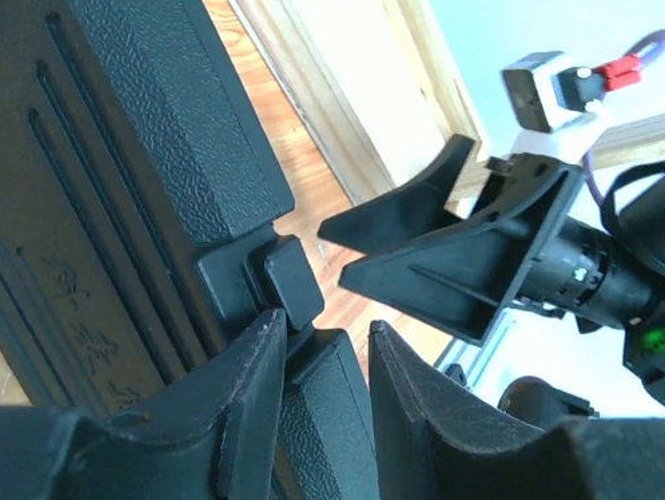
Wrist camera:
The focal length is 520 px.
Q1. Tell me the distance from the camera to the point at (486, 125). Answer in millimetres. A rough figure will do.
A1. Roughly 678 millimeters.

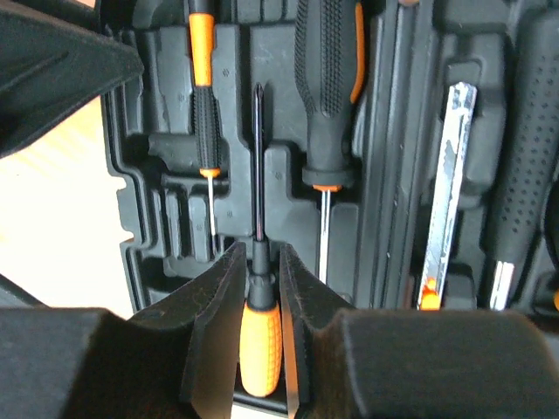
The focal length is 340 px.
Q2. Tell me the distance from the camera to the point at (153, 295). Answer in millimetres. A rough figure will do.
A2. Roughly 219 millimeters.

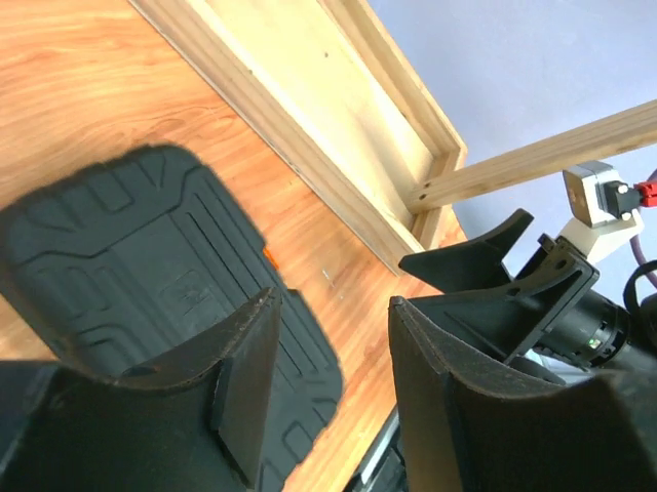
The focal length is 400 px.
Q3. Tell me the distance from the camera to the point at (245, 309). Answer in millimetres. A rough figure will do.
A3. Roughly 118 millimeters.

